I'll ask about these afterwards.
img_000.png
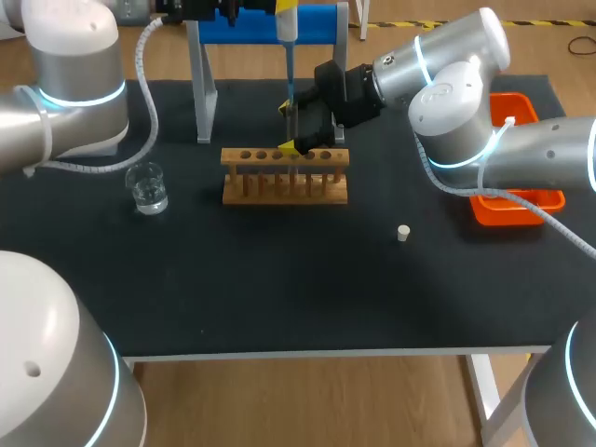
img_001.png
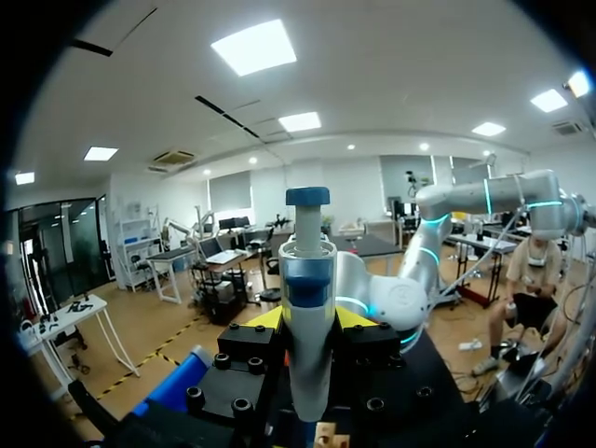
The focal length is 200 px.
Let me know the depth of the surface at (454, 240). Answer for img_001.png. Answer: 2.08 m
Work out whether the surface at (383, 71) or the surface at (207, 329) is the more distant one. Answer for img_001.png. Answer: The surface at (207, 329)
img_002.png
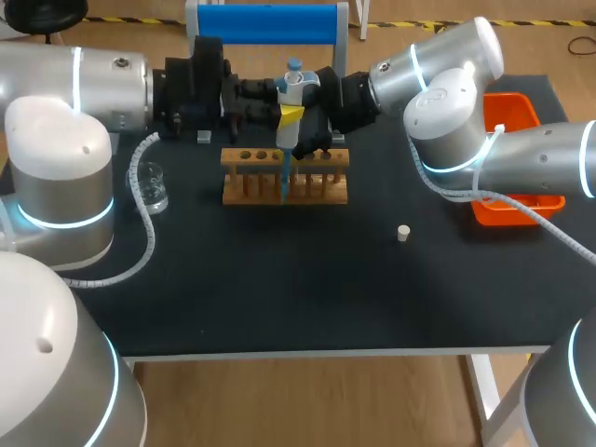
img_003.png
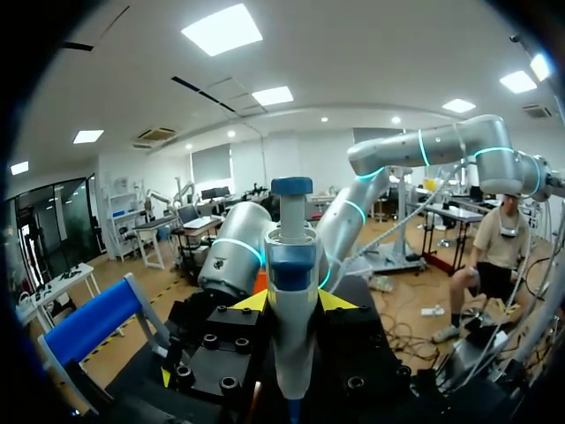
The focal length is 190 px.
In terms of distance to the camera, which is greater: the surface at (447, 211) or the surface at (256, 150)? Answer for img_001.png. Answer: The surface at (256, 150)
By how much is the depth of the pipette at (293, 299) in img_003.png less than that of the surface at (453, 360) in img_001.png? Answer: 0.88 m
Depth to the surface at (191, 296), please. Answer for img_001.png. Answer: 2.77 m
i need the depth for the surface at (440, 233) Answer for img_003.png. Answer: 2.88 m
